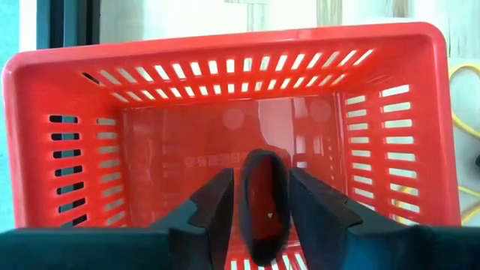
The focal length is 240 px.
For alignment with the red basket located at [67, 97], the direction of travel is left.
